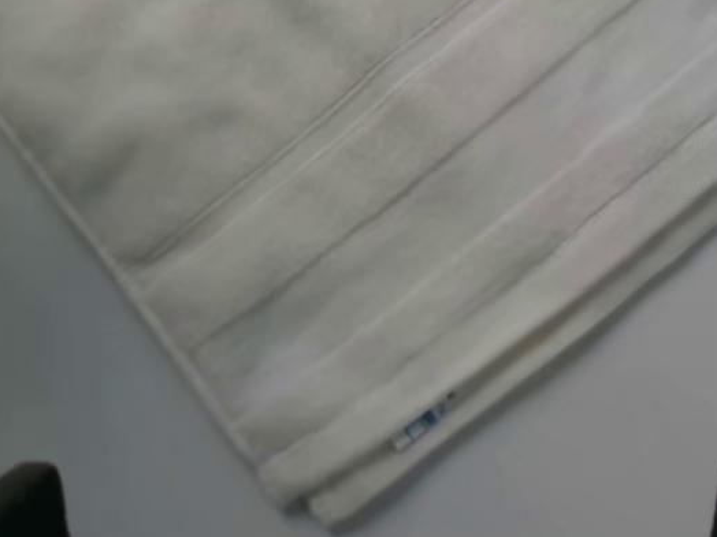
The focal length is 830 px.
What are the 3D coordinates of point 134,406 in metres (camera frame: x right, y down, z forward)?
(-0.081, 0.050, 0.304)

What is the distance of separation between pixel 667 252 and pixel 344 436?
130 mm

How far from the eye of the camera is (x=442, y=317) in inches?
11.59

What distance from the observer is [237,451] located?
0.298 m

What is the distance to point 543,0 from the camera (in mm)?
302

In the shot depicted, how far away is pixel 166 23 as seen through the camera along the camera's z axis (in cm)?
31.5

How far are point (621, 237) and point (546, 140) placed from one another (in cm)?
4.3

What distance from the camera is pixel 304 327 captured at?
0.982ft

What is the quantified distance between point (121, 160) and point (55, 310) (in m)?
0.061

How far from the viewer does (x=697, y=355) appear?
286 mm

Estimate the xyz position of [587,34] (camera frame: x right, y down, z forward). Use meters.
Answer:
(0.082, -0.084, 0.300)

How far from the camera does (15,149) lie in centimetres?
31.7

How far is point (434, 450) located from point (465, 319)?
0.155ft

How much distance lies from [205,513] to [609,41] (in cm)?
22.1

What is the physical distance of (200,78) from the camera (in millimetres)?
312

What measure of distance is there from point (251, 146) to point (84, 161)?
63 millimetres

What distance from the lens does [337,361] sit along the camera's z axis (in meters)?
0.297

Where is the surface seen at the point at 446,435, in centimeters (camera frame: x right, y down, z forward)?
(3.1, 5.8, 29.1)
